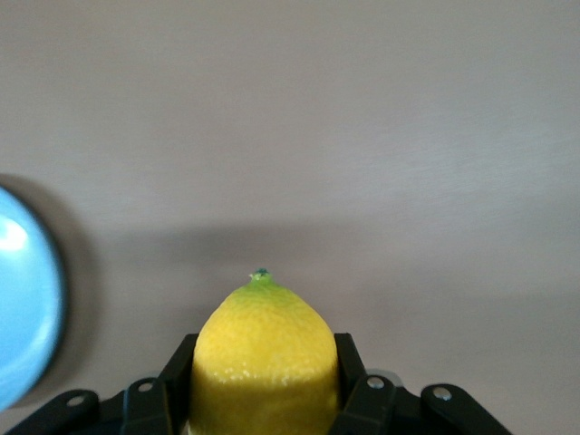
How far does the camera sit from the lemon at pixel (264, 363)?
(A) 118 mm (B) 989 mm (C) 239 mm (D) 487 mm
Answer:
(A)
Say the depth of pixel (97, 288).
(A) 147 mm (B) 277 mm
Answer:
(B)
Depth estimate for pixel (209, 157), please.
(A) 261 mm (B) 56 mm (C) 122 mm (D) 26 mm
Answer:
(A)
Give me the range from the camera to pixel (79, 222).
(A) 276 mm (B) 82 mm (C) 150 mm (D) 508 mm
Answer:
(A)
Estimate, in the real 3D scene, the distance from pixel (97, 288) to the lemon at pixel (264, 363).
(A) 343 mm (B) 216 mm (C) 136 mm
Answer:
(B)
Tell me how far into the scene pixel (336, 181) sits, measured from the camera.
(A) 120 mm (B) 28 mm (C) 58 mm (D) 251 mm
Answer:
(D)
